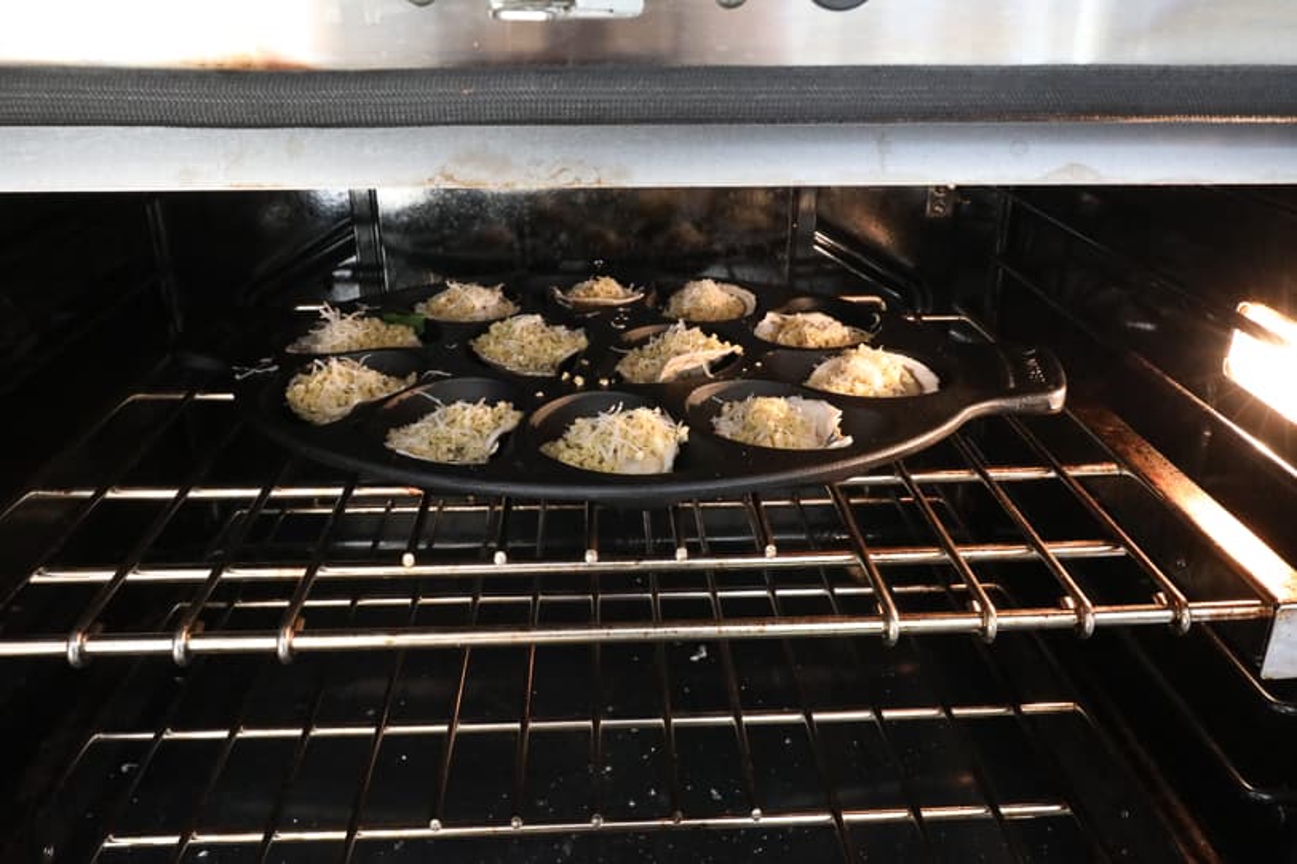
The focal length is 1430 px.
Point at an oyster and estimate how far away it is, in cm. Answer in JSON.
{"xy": [620, 441], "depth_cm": 67.7}
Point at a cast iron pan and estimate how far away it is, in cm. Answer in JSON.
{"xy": [682, 400], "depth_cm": 72.4}
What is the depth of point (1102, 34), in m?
0.49
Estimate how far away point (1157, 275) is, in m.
0.69
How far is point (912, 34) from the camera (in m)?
0.49
